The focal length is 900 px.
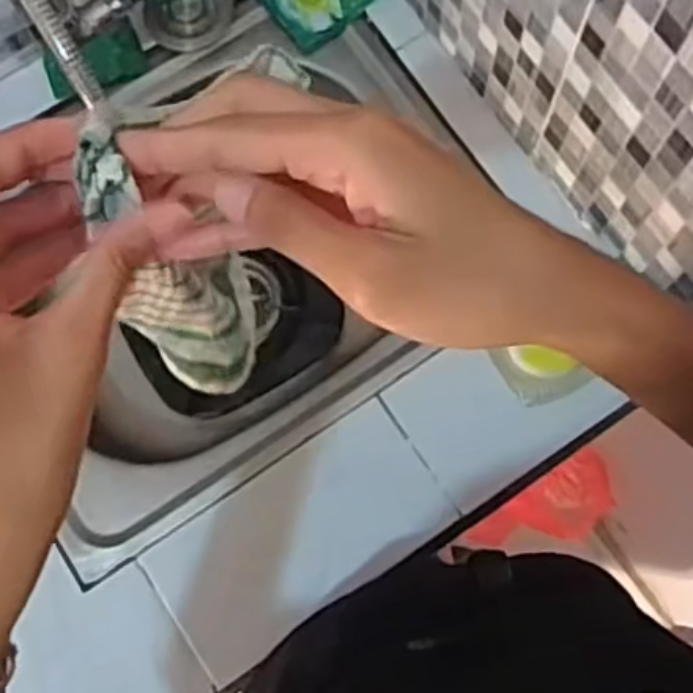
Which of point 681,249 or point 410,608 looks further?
point 681,249

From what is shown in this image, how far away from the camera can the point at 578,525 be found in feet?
3.969

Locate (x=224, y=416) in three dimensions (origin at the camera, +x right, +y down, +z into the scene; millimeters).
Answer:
(-125, 72, 928)

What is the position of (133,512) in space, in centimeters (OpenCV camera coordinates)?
(-18.5, 14.5, 78.4)

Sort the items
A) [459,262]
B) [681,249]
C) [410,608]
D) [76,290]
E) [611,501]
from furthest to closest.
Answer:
[611,501] > [681,249] > [410,608] > [76,290] > [459,262]

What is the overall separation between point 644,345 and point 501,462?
0.467 meters

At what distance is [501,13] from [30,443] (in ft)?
1.921

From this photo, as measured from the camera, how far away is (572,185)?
0.794 m

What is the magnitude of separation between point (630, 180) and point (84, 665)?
0.589 metres

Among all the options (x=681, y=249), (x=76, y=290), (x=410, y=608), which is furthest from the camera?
(x=681, y=249)

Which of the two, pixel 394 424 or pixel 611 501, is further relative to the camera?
pixel 611 501

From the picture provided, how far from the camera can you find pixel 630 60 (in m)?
0.608

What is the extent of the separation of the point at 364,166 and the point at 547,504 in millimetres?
1032

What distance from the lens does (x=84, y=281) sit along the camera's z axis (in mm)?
296

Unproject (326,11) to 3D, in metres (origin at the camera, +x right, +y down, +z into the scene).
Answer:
(-0.019, -0.327, 0.882)

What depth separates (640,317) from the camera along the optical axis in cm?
29.7

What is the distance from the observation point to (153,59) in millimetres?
881

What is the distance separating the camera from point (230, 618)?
0.751 meters

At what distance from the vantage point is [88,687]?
0.740 metres

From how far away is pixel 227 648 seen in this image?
741 mm

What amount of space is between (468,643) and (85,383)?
0.301 m

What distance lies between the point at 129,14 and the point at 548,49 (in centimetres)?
40.5

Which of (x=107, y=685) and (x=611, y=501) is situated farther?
(x=611, y=501)
